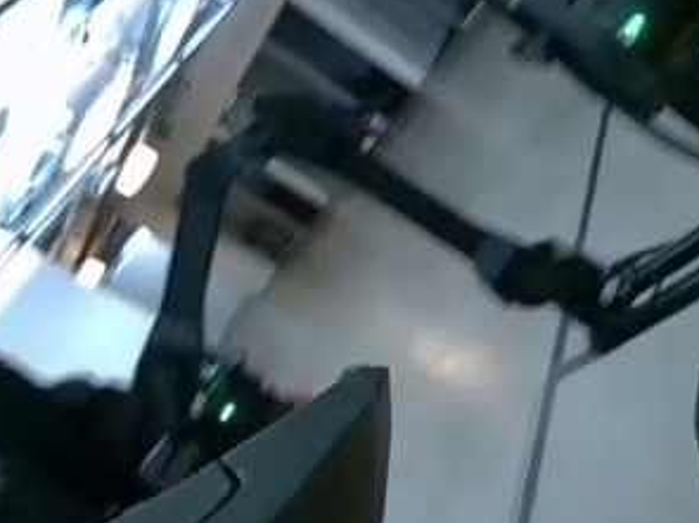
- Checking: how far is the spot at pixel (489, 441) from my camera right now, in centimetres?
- 271.3 centimetres
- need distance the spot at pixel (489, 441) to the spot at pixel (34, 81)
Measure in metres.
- 3.901 metres
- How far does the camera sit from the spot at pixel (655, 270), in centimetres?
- 70.8 centimetres
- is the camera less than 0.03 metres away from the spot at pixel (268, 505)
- no
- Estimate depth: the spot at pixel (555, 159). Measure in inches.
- 144.4 inches
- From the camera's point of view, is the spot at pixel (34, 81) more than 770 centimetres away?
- no
